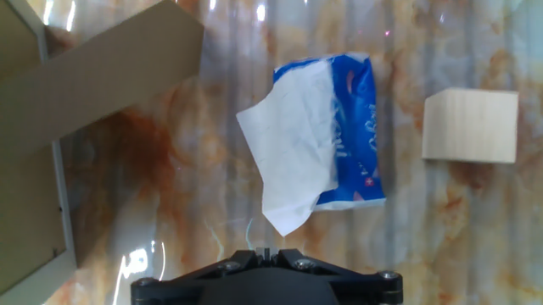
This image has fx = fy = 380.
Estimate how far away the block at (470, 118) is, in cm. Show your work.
Physical span ≈ 6.2 cm
Edge pixels: (468, 161), (472, 89)
Span in the image = √((472 - 468)² + (161 - 89)²) = 72 px
Distance = focal length × physical span / span in the image = 380 × 6.2 / 72 = 32.7 cm
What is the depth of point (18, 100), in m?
0.215
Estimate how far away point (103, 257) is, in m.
0.388
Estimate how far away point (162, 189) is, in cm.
39.0
